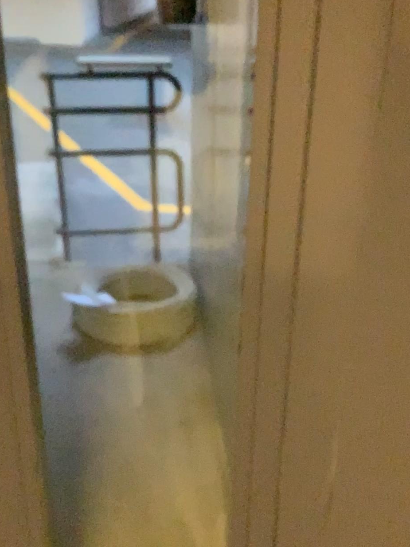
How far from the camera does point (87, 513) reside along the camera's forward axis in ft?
6.44

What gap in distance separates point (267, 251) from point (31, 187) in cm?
146

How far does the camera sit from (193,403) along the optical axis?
2.43 m

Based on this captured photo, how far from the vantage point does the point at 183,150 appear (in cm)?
226

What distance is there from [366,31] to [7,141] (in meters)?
0.38

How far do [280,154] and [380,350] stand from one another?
0.28m

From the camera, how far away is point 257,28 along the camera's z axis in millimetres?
715

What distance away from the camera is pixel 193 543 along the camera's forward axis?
1879 millimetres

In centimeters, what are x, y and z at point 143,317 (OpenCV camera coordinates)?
(-19, 14, 228)

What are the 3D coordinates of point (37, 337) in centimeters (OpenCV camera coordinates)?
(-60, 23, 255)

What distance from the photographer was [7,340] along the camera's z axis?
82 cm

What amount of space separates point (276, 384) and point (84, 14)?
1.05 m

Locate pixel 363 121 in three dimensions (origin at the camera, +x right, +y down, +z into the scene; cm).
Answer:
(16, -16, 74)

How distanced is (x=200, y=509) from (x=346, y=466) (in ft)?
3.73

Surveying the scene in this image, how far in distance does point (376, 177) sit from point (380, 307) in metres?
0.16

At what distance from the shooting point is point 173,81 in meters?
1.80

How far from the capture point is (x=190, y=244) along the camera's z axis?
8.56 ft

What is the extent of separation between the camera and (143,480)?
209 cm
